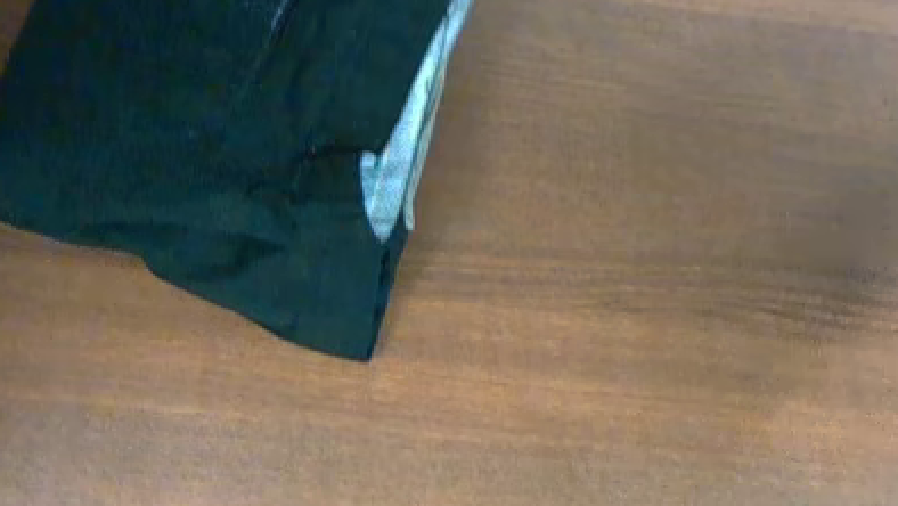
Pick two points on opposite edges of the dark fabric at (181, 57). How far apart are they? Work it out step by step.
True size ≈ 23.6 cm
Edge pixels: (36, 4), (388, 134)
Apparent size = √((388 - 36)² + (134 - 4)²) = 375 px
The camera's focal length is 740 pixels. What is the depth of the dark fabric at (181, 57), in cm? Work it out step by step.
Depth = focal length × true size / apparent size = 740 × 23.6 / 375 = 46.6 cm
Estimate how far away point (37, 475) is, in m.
0.468
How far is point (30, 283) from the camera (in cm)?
50.5
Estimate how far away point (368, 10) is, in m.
0.483
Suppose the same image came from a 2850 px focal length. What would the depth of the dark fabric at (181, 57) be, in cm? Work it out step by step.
Depth = focal length × true size / apparent size = 2850 × 23.6 / 375 = 179.4 cm
